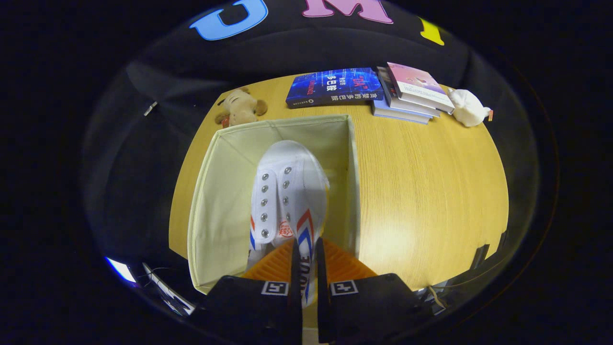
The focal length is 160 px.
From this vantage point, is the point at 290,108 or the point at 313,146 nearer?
the point at 313,146

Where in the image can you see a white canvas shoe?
[288, 191]

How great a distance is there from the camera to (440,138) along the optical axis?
0.306 m

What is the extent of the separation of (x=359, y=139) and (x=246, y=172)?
26.1 centimetres

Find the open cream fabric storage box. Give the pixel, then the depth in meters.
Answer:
[215, 211], 0.193 meters

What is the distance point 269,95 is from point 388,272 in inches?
26.55

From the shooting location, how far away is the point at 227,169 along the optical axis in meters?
0.223

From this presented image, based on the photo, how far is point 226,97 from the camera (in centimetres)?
58.2

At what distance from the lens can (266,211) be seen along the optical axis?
0.141m

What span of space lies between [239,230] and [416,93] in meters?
0.508

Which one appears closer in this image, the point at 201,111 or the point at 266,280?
the point at 266,280

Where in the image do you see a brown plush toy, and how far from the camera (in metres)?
[241,108], 0.392 metres

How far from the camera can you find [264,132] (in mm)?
195

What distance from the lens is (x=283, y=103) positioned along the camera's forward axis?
1.437ft

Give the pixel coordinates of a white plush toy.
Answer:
(470,108)

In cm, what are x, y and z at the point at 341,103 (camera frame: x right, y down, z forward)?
(9.1, -25.3, 40.6)

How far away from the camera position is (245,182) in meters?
0.268

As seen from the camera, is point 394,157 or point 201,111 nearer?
point 394,157

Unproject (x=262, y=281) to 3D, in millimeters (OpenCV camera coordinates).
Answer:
(-26, 65, 66)

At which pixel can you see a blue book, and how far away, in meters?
(333, 87), 0.352 meters

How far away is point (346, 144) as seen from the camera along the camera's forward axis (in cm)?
20.7

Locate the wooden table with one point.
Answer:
(431, 191)

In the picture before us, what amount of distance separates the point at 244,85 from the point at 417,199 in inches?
35.40
